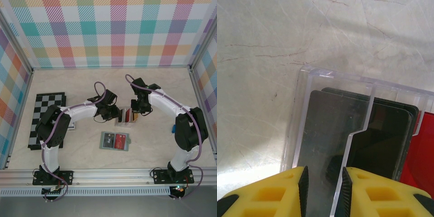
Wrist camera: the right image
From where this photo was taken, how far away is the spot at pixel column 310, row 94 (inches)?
4.3
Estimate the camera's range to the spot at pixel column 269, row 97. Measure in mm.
102
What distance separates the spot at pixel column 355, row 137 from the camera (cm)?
10.0
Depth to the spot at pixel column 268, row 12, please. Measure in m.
0.092
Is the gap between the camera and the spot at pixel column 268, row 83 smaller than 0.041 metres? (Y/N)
N
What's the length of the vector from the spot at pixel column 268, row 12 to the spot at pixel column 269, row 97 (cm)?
4.5
